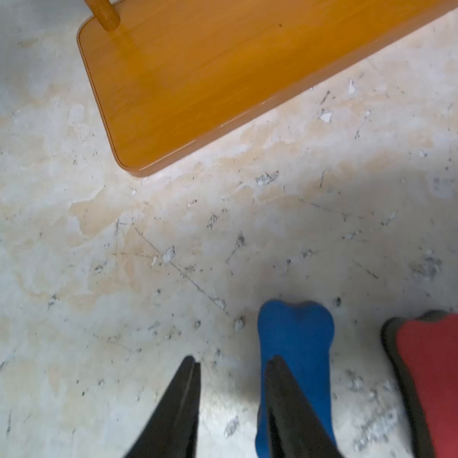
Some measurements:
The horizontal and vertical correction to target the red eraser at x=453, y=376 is 9.8 cm to the right and 1.7 cm down.
